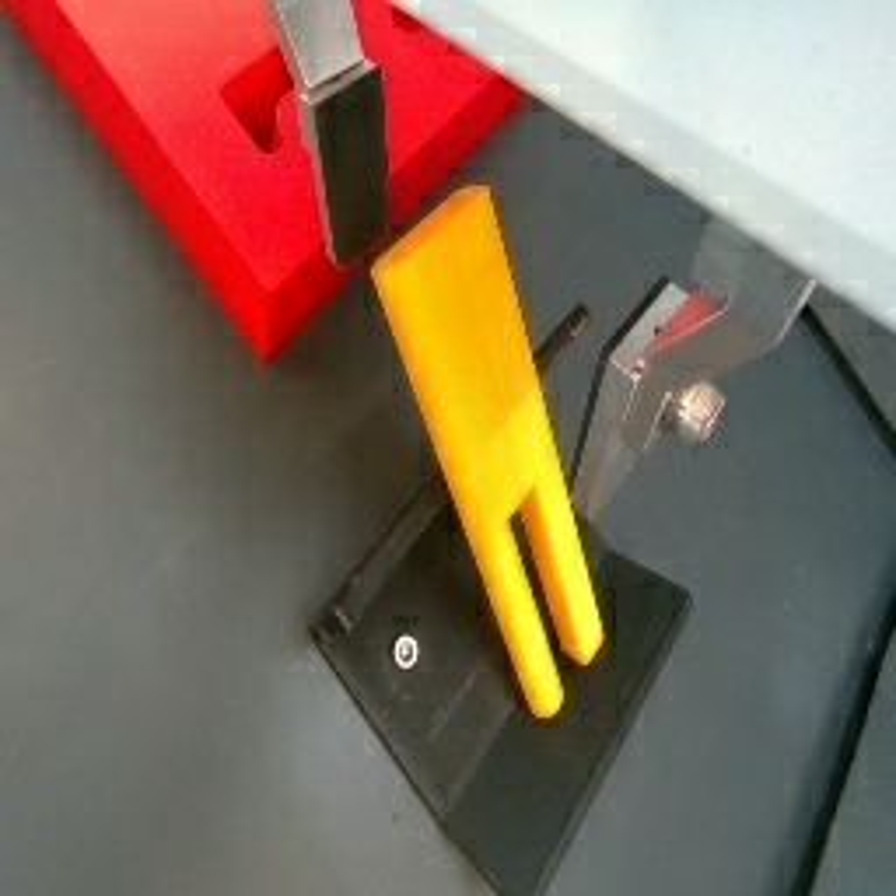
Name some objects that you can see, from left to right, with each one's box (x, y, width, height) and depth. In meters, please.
- red plastic block: [0, 0, 522, 360], 0.192 m
- black plastic stand: [312, 476, 378, 420], 0.219 m
- yellow plastic forked part: [374, 186, 228, 532], 0.153 m

